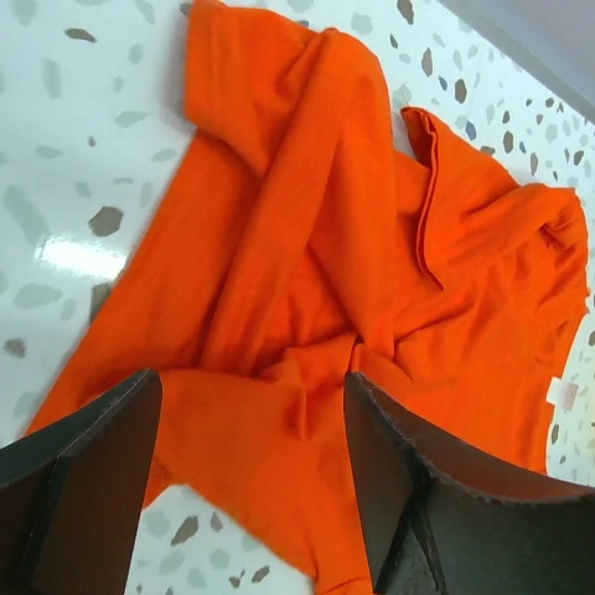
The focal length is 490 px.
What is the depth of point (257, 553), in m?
0.318
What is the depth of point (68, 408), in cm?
25.0
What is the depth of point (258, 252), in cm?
27.9
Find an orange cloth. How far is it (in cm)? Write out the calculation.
Pixel: (309, 254)
Endpoints: (254, 534), (417, 110)
Size in the image = √((417 − 254)² + (534 − 110)²) = 454 px
Physical size ≈ 30.6 cm
Distance = focal length × physical size / size in the image = 490 × 30.6 / 454 = 33.0 cm
